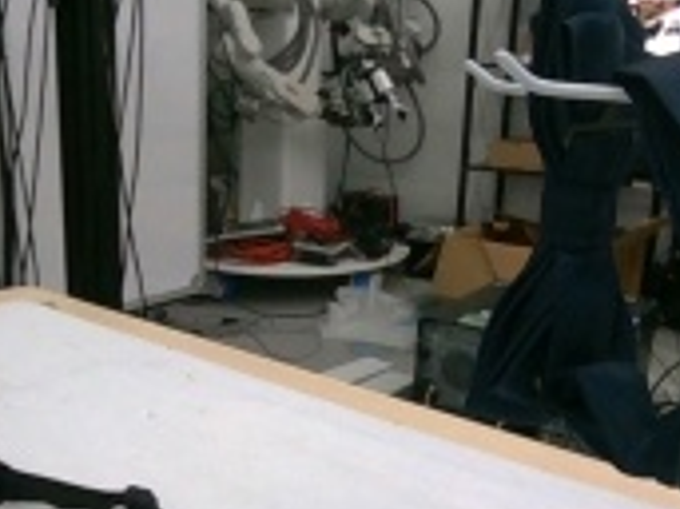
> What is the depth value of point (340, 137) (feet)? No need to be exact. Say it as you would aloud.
twelve feet
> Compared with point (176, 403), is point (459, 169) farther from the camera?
yes
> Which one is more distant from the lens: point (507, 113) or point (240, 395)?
point (507, 113)
